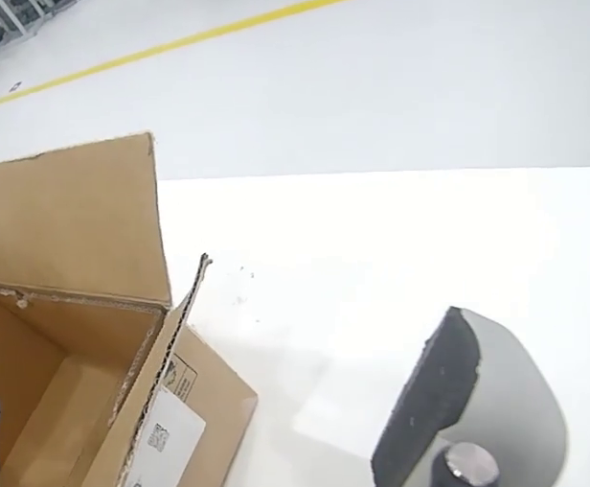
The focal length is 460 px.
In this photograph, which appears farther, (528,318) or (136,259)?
(528,318)

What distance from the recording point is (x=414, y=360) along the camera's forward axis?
40.4cm

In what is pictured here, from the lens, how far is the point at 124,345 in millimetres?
432

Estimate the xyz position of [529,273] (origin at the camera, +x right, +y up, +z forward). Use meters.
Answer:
(0.192, -0.027, 0.420)

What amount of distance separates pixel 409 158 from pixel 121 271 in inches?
49.71

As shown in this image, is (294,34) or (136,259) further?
(294,34)

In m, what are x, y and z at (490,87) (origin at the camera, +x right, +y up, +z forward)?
(0.569, 0.455, 1.556)

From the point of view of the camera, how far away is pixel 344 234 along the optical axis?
52.1cm

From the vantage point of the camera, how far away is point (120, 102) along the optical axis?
2553 millimetres

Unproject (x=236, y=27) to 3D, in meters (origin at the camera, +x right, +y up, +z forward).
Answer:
(-0.326, 1.113, 2.534)

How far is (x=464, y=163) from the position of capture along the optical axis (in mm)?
1400

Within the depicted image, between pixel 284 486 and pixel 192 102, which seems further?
pixel 192 102

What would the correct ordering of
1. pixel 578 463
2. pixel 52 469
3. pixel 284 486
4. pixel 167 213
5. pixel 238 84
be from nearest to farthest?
pixel 578 463 < pixel 284 486 < pixel 52 469 < pixel 167 213 < pixel 238 84

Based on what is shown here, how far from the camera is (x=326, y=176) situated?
1.940 feet

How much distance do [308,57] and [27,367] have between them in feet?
6.008

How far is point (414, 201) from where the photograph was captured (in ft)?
1.690

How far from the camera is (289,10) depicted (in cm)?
240.1

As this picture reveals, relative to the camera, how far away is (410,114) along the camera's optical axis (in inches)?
63.40

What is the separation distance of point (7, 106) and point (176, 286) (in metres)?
3.729

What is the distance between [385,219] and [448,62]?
1.372 metres

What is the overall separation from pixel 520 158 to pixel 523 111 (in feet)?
0.597

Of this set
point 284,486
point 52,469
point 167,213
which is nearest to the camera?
point 284,486

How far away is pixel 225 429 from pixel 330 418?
93mm
